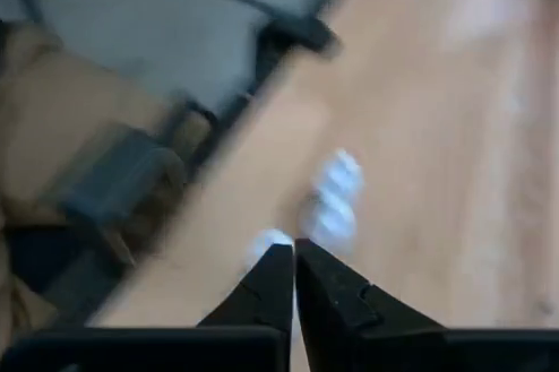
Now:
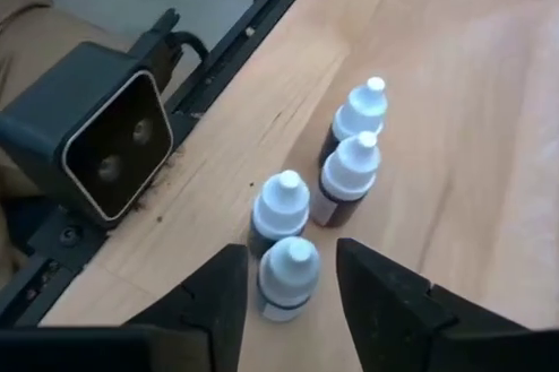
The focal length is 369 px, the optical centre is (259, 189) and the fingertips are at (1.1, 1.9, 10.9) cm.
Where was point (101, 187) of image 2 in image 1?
[129, 237]
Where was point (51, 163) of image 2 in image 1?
[99, 224]
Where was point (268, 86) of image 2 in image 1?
[262, 146]
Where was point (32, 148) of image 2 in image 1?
[84, 213]
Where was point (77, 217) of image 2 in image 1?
[102, 257]
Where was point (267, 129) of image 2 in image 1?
[260, 187]
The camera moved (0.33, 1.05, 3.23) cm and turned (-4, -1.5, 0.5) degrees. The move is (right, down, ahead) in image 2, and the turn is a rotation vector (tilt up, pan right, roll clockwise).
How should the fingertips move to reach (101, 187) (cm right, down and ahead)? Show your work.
Same point in image 1: (129, 237)
Lens distortion: small
Corrected for the turn = (129, 237) rotated by (4, 1.5, -0.5) degrees = (141, 212)
Parallax in x = 141 − 101 = 40 px
Pixels from centre = 141 − 259 = -118 px
Depth = (focal length × move right − pixels from centre × move ahead) / parallax = (369 × 0.33 − (-118) × 3.23) / 40 = (121.77 − (-381.14)) / 40 = 502.91 / 40 = 12.6 cm
Right of the camera = (x − centre x) × depth / focal length = (101 − 259) × 12.6 / 369 = -5.4 cm
Down from the camera = (y − centre y) × depth / focal length = (187 − 189) × 12.6 / 369 = -0.1 cm
From the fingertips = (right, down, depth) − fingertips = (-5.4, -0.1, 12.6) − (1.1, 1.9, 10.9) = (-6.5, -2.0, 1.7) cm
If I closed now, would that point be between the fingertips? no
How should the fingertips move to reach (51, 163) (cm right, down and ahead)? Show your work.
Same point in image 1: (99, 224)
Lens distortion: small
Corrected for the turn = (99, 224) rotated by (4, 1.5, -0.5) degrees = (111, 199)
Parallax in x = 111 − 51 = 60 px
Pixels from centre = 111 − 259 = -148 px
Depth = (focal length × move right − pixels from centre × move ahead) / parallax = (369 × 0.33 − (-148) × 3.23) / 60 = (121.77 − (-478.04)) / 60 = 599.81 / 60 = 10.0 cm
Right of the camera = (x − centre x) × depth / focal length = (51 − 259) × 10.0 / 369 = -5.6 cm
Down from the camera = (y − centre y) × depth / focal length = (163 − 189) × 10.0 / 369 = -0.7 cm
From the fingertips = (right, down, depth) − fingertips = (-5.6, -0.7, 10.0) − (1.1, 1.9, 10.9) = (-6.7, -2.6, -0.9) cm
If I closed now, would that point be between the fingertips? no
